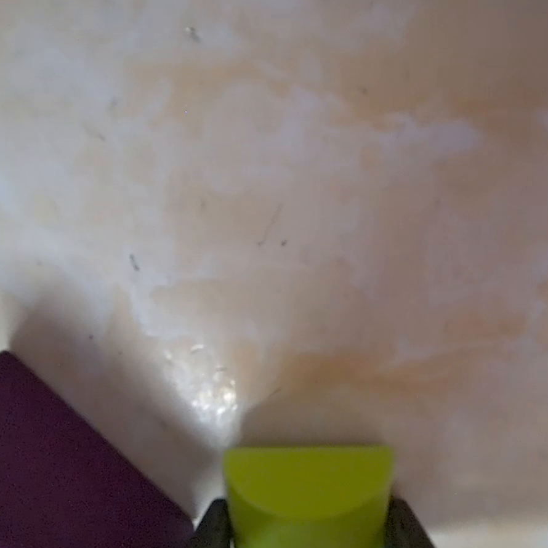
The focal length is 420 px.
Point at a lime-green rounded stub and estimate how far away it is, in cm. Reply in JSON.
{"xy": [309, 497], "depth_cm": 8.4}
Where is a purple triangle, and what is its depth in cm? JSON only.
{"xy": [46, 539], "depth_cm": 7.6}
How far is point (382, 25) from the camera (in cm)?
6.6
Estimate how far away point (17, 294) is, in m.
0.087
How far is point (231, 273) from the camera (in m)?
0.082
